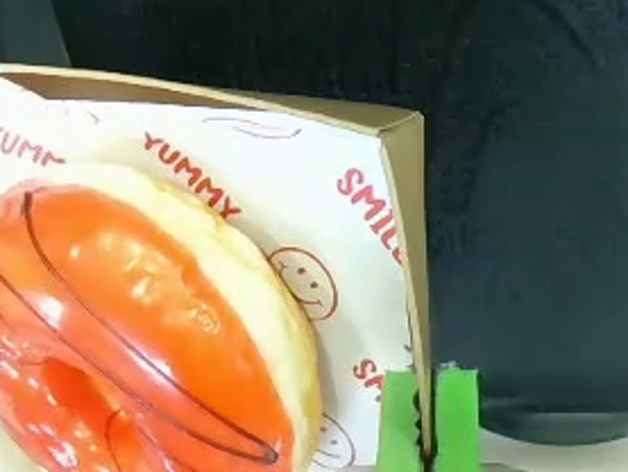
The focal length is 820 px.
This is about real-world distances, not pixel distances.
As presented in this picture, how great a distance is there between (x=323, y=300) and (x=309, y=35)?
7.2 centimetres

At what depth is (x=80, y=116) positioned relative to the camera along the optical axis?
0.473ft

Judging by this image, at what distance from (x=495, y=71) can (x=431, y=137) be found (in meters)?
0.024

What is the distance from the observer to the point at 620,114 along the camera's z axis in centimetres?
18.0

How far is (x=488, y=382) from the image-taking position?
240 mm

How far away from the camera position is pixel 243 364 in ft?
0.464

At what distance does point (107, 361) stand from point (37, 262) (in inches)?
0.88

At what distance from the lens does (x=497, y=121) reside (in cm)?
18.9

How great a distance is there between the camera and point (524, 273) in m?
0.213

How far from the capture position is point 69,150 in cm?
14.9

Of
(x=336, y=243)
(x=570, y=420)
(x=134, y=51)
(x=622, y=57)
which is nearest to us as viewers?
(x=336, y=243)

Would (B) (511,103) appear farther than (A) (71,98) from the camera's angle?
Yes

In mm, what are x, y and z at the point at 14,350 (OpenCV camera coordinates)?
(-62, 24, 160)

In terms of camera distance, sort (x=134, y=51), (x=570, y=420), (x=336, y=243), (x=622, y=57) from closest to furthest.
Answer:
(x=336, y=243)
(x=622, y=57)
(x=134, y=51)
(x=570, y=420)

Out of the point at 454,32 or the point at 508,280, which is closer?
the point at 454,32

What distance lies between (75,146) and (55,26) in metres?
0.074

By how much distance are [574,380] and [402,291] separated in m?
0.113

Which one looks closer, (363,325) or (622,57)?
(363,325)

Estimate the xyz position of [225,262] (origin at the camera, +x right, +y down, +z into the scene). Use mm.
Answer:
(-15, 5, 141)

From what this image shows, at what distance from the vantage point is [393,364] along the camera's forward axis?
15.1 cm

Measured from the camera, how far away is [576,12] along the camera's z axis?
16.9cm

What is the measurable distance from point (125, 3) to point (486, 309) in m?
0.127

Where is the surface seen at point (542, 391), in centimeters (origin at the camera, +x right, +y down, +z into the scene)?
(6.8, 4.7, 23.7)
